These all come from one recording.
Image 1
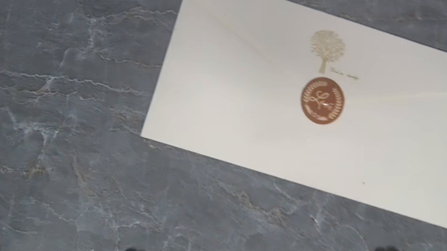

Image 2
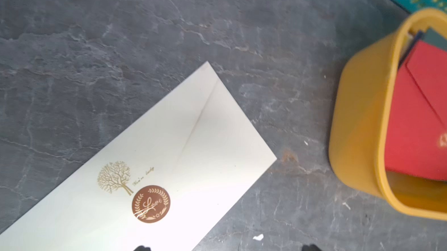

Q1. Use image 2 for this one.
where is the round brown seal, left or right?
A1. Left.

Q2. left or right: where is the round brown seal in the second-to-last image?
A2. Right.

